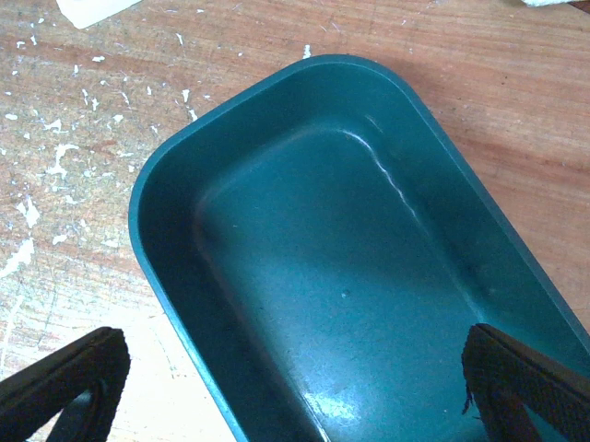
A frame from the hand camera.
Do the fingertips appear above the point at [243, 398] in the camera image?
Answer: yes
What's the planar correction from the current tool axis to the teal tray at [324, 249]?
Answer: right by 1.8 centimeters; down by 5.2 centimeters
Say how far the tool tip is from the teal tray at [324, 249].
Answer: around 14.3 centimeters
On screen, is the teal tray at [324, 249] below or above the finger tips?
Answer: above
